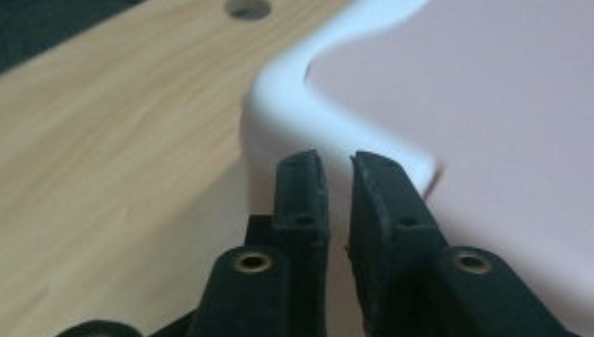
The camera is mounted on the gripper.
The surface at (209, 137) is how far from the camera? Report lengths in centimeters. Answer: 36.3
Tell me the distance between the camera and the surface at (62, 236). Report lengths in centimeters. Answer: 29.7
I want to know how far the surface at (182, 188) is from the camera. Report lengths in centimeters. Answer: 33.0
camera to the surface at (567, 104) distance pls
Report lengths in centimeters. Answer: 19.7
How far away does the surface at (205, 83) sit from the point where this was shot? Report lengths in centimeters. Answer: 40.5
Find the depth of the surface at (338, 24). Report lengths in centimeters. Answer: 21.5
The surface at (85, 17) is how far from the surface at (209, 137)? Report lengths in centimeters. Answer: 138.7
is the surface at (85, 17) further away than 71 cm from cam
Return a boolean. Answer: true
